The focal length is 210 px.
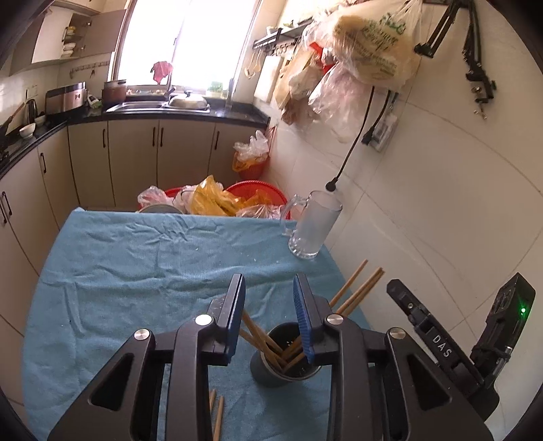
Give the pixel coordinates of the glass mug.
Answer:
(314, 226)

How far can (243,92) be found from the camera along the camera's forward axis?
1.482m

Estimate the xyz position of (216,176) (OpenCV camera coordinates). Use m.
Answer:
(-0.383, -0.352, 1.418)

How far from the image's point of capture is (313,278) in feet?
1.503

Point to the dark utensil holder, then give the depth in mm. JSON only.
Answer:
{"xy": [285, 366], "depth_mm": 213}

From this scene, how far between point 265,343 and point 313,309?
134mm

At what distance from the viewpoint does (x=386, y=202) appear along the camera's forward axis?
495mm

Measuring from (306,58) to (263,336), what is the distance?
3.211ft

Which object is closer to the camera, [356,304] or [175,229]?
[356,304]

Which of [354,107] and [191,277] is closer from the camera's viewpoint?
[191,277]

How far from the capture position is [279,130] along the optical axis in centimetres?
110.9

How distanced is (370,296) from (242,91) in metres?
1.714

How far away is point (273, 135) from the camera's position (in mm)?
1180

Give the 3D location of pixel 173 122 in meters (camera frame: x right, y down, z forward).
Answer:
(-0.596, -0.641, 1.083)

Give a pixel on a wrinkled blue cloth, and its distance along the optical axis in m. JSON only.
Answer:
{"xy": [143, 258], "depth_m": 0.362}

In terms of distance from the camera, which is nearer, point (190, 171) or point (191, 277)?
point (191, 277)

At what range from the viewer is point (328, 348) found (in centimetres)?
7.1

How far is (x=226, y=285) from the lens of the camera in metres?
0.381

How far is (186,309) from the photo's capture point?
31.8 centimetres

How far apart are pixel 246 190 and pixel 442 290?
2.762 ft
